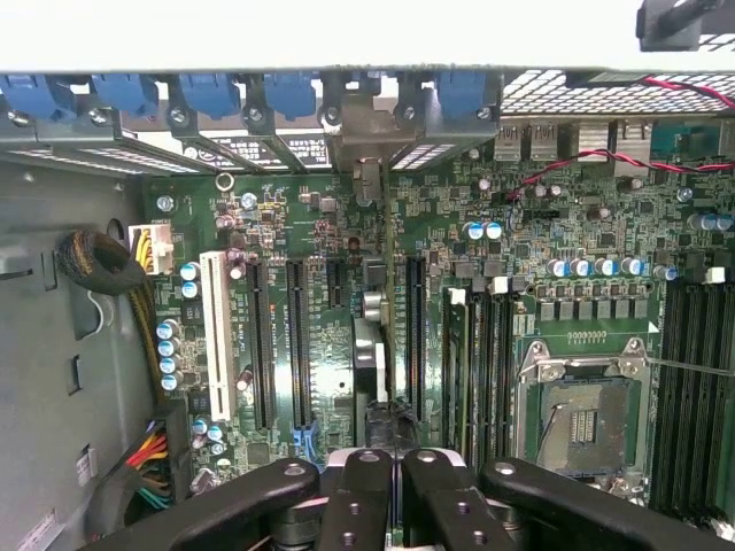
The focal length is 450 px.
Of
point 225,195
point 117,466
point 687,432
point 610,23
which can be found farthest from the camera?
point 687,432

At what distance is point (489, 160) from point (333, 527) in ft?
0.632

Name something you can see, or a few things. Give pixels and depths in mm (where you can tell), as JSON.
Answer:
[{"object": "gpu", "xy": [370, 344]}, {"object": "motherboard", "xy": [575, 274], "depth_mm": 237}]

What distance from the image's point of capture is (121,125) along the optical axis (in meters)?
0.119

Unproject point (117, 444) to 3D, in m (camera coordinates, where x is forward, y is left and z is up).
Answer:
(0.207, 0.115, -0.076)

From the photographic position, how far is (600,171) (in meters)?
0.217

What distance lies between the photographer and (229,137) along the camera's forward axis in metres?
0.128

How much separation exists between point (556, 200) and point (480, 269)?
2.09 inches

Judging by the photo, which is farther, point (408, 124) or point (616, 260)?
point (616, 260)

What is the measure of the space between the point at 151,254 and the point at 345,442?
13.9 cm

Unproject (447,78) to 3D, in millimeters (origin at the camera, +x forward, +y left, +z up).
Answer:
(106, -19, 48)

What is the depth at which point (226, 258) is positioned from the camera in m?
0.227

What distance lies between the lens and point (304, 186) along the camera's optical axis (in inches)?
8.99

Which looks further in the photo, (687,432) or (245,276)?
(687,432)

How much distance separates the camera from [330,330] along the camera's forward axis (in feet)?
0.783

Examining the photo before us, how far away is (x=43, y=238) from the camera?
160 millimetres

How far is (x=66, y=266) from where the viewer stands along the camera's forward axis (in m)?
0.167

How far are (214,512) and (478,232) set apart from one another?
17.9 centimetres
